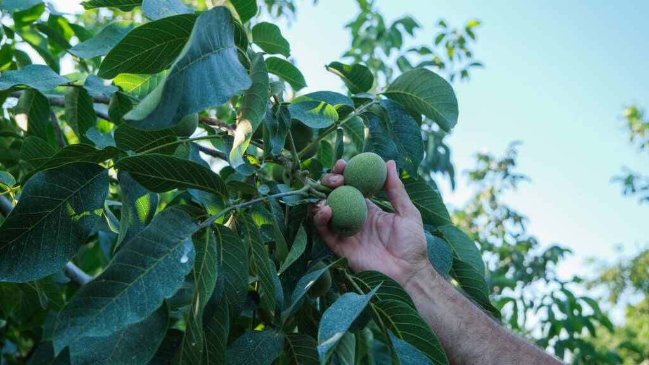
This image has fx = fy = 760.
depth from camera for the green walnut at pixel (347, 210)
0.778 m
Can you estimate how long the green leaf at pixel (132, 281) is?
0.149 m
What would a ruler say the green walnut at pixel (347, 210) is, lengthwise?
0.053 m
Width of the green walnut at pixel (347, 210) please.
0.036 m
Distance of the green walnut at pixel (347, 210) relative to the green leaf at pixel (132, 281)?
0.254 m
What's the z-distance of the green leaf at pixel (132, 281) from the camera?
0.600 m
